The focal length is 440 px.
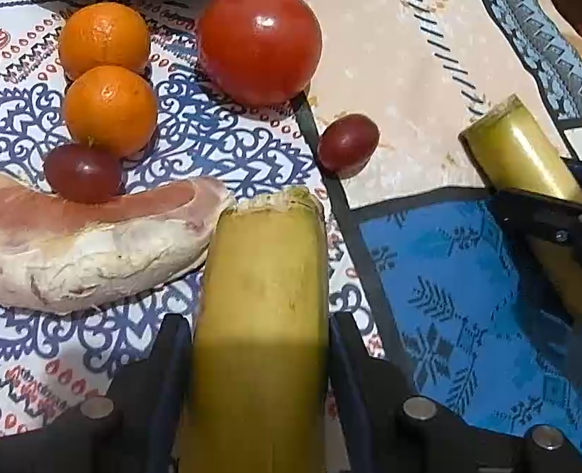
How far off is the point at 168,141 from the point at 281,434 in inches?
4.34

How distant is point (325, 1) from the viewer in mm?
201

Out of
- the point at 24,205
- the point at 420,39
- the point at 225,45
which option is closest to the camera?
the point at 24,205

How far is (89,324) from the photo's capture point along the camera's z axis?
121 millimetres

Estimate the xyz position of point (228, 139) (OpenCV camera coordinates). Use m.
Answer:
(-0.023, -0.037, 0.161)

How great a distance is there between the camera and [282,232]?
0.116 meters

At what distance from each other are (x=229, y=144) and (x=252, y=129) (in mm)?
12

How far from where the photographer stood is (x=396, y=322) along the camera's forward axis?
14.4 cm

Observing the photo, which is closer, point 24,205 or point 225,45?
point 24,205

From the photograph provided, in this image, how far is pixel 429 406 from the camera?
3.10 inches

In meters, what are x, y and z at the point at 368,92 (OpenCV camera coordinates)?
(0.035, -0.064, 0.186)

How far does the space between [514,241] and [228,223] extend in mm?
128

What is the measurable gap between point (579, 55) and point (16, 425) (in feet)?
1.315

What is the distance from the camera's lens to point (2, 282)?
10.3 centimetres

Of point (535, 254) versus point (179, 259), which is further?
point (535, 254)

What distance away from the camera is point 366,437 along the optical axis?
76 millimetres

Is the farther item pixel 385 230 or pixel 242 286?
pixel 385 230

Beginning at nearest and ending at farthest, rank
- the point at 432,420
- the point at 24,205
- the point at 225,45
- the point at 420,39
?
the point at 432,420
the point at 24,205
the point at 225,45
the point at 420,39

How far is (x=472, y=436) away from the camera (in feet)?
0.231

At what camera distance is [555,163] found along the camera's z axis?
16.8 centimetres

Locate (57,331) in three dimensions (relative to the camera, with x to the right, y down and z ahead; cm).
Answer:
(-7.1, 3.0, 11.8)

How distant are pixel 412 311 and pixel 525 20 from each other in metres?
0.257

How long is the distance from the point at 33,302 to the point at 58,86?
91 mm
